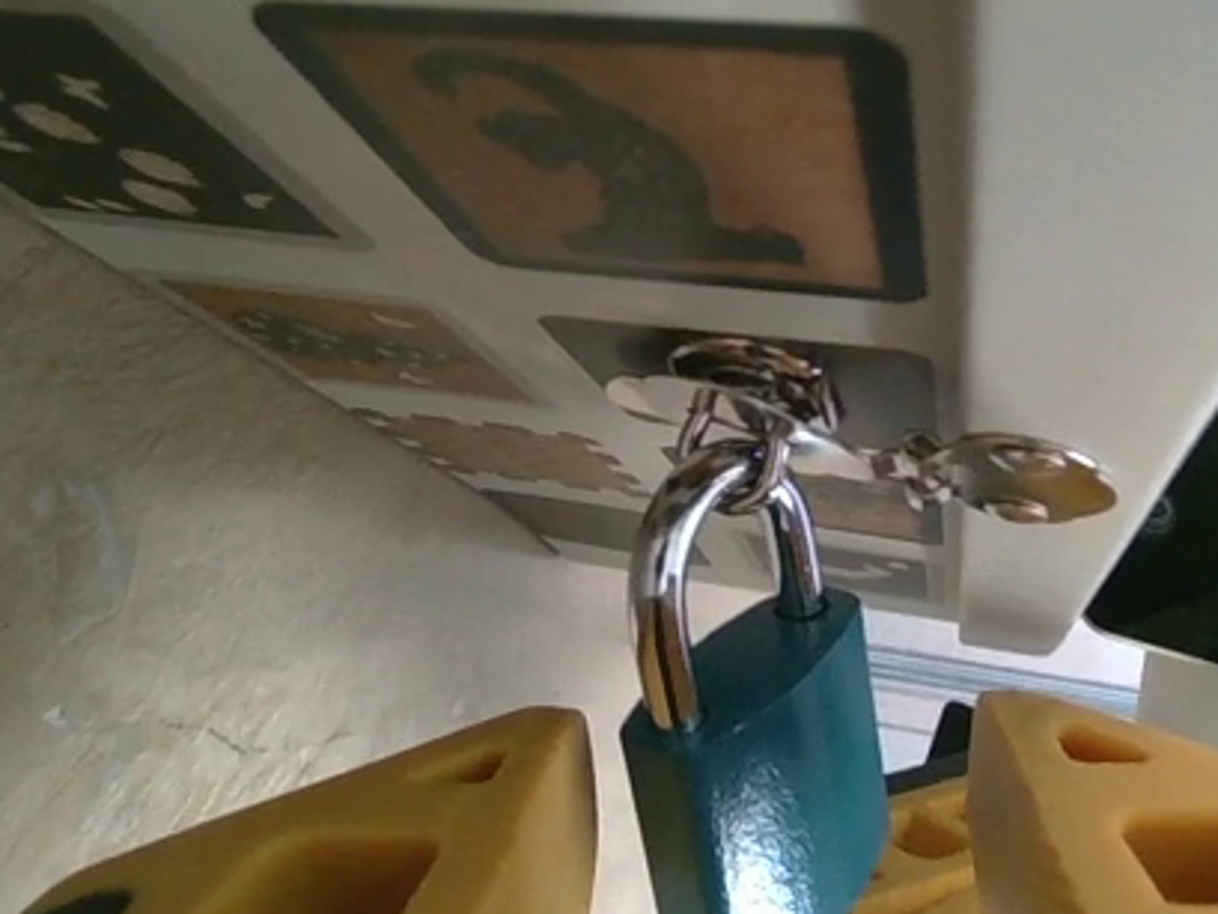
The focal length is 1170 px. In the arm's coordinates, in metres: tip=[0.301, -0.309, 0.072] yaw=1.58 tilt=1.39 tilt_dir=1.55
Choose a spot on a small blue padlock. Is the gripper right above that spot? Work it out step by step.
Small blue padlock: at (751, 736)
Spot straight below the gripper: (760, 747)
Offset right in the image: about -0.002 m
Offset up in the image: about 0.003 m
Image right, in the arm's axes = (cos(yaw), sin(yaw)) = (cos(1.58), sin(1.58)) = (-0.009, 1.000)
Image up, in the arm's axes = (-sin(yaw), cos(yaw)) = (-1.000, -0.009)
Move = offset right * image right + offset up * image up = -0.002 * (-0.009, 1.000) + 0.003 * (-1.000, -0.009) = (-0.003, -0.002) m
Goal = tip + move = (0.301, -0.309) + (-0.003, -0.002) = (0.298, -0.311) m
Distance to move = sqrt((-0.003)^2 + (-0.002)^2) = 0.004 m
Lined up (within 0.02 m)? 0.004 < 0.02, so yes
